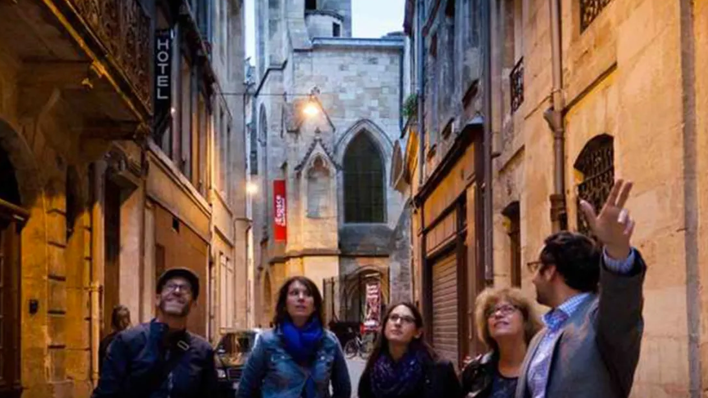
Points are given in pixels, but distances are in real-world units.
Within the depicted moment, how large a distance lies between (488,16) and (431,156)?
8.50 m

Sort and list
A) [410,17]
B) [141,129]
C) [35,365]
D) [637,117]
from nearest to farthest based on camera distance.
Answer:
1. [637,117]
2. [35,365]
3. [141,129]
4. [410,17]

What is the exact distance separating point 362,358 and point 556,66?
91.0ft

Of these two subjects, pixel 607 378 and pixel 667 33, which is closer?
pixel 607 378

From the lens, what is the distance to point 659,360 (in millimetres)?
7605

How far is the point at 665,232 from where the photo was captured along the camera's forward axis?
739 cm

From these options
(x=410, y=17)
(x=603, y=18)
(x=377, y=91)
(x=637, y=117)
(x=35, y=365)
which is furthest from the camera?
(x=377, y=91)

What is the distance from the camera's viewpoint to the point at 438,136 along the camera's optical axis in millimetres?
22962

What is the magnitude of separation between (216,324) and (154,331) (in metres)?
24.0

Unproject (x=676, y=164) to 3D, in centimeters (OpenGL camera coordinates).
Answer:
(197, 21, -712)

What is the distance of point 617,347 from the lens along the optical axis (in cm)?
361

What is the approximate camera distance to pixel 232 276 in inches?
1493

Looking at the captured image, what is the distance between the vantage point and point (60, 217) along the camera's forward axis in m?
11.8

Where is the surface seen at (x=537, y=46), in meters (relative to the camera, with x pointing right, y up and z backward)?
(1.89, 1.58, -12.08)

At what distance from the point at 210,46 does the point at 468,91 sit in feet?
36.9

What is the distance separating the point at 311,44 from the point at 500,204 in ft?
123

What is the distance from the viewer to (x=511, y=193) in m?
14.2

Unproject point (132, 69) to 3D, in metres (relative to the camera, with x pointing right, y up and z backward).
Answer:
(-2.35, 1.38, -12.44)

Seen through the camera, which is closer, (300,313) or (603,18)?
(300,313)

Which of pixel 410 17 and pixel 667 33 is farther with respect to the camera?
pixel 410 17

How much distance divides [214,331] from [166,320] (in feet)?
77.6

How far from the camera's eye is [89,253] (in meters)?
13.3

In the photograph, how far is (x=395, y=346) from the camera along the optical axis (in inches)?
253
